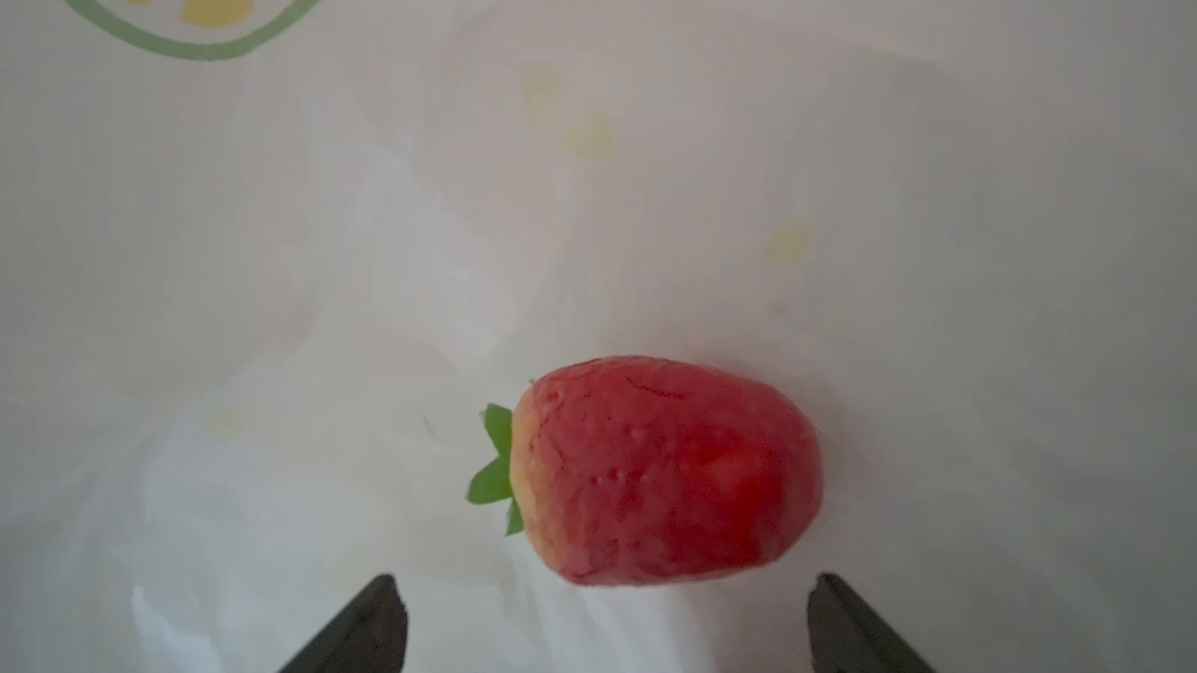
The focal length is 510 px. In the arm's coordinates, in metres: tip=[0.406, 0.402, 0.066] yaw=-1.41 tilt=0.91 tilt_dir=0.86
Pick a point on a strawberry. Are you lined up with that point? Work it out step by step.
Strawberry: pixel (656, 469)
Spot straight below the gripper: (622, 593)
Error right in the picture ≈ 0.009 m
Error up in the picture ≈ 0.022 m
Picture right, in the arm's axes = (cos(yaw), sin(yaw)) = (cos(-1.41), sin(-1.41)) = (0.160, -0.987)
Picture up, in the arm's axes = (-sin(yaw), cos(yaw)) = (0.987, 0.160)
Move = error right × picture right + error up × picture up = 0.009 × (0.160, -0.987) + 0.022 × (0.987, 0.160) = (0.023, -0.005) m
Target = tip + move = (0.406, 0.402) + (0.023, -0.005) = (0.429, 0.397) m
Distance to move = √(0.023² + (-0.005)²) = 0.024 m
Lined up (within 0.02 m)? 0.024 ≥ 0.02, so no
